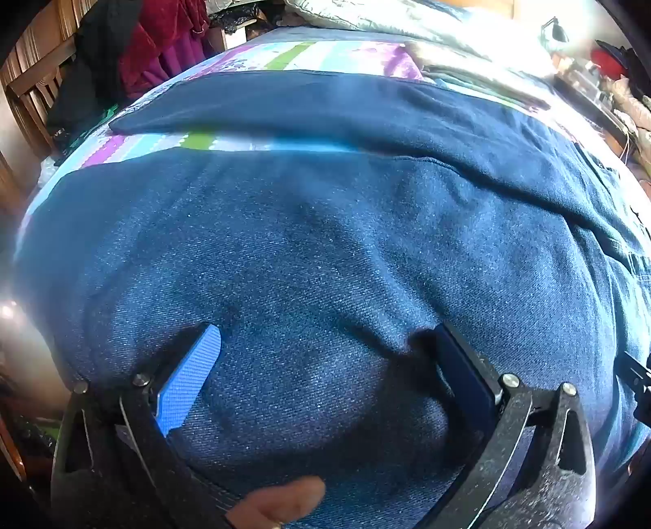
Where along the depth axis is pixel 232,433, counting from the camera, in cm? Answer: 9.0 cm
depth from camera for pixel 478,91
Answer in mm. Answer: 315 mm
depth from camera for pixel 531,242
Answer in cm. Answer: 13.6 cm
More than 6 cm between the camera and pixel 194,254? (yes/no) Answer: yes
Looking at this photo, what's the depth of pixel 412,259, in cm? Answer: 13.5 cm
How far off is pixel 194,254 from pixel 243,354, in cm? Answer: 6.8 cm
